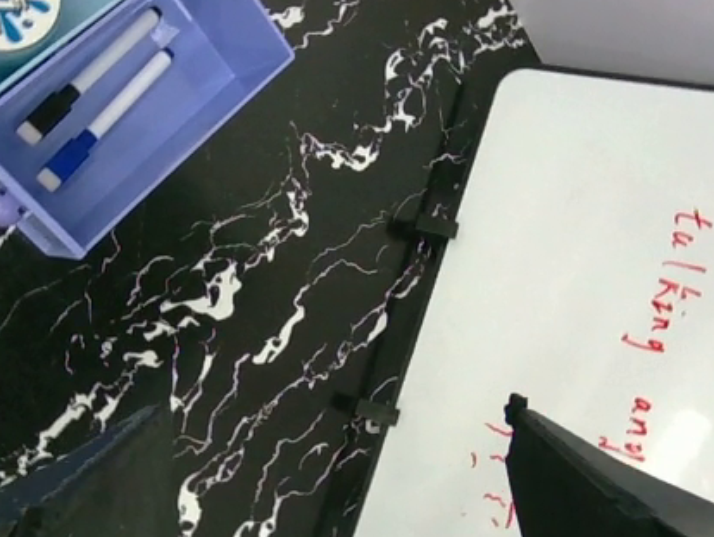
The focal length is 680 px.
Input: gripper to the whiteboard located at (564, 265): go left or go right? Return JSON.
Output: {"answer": "right"}
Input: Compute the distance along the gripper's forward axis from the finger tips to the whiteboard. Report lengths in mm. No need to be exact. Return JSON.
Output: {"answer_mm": 268}
